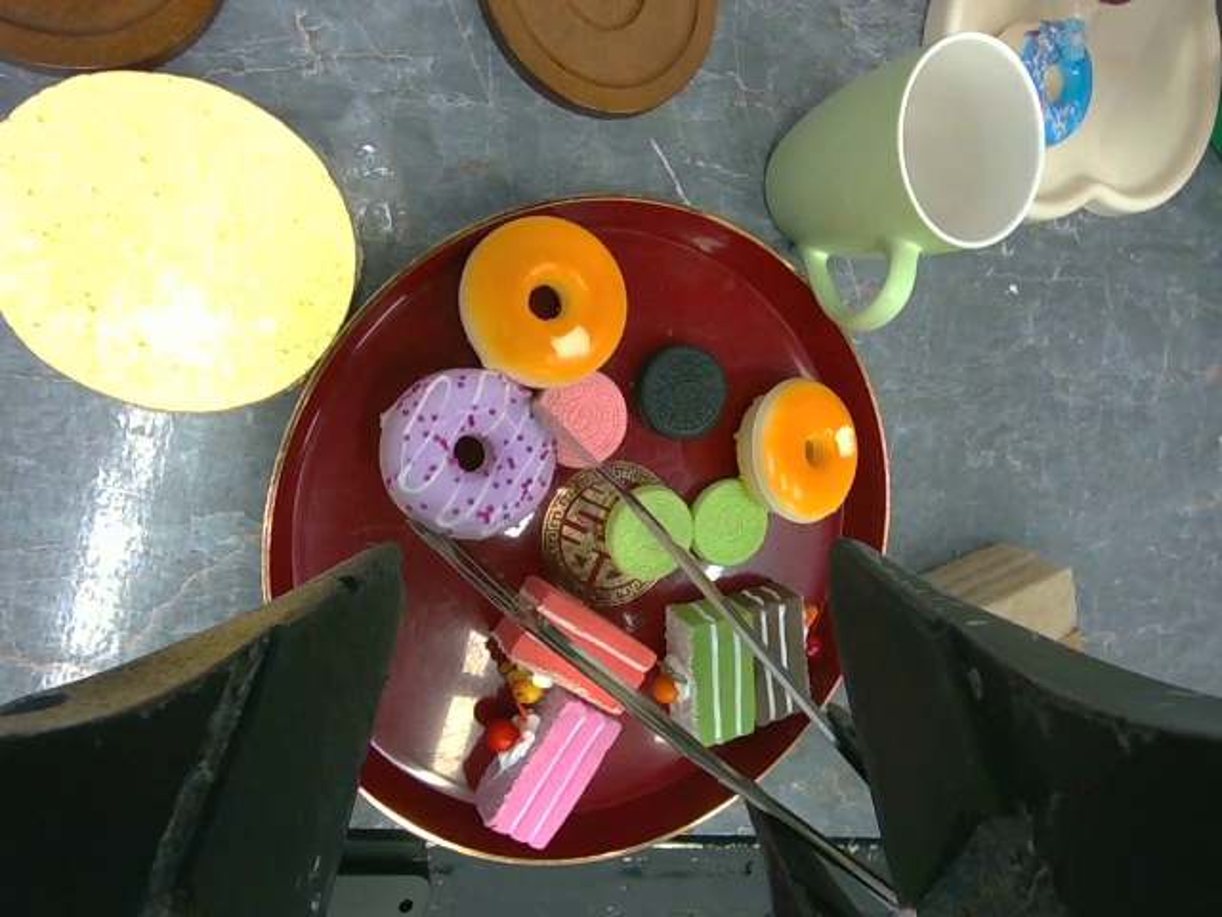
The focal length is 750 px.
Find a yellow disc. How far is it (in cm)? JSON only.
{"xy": [180, 243], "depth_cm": 23.7}
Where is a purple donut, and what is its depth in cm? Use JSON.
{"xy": [468, 457], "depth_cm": 30.2}
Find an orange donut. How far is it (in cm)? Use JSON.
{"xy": [545, 344], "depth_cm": 29.5}
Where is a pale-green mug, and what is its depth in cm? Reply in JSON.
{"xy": [930, 163], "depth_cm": 34.2}
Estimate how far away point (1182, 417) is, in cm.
54.8
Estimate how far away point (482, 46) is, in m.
0.307
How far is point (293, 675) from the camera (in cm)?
10.1
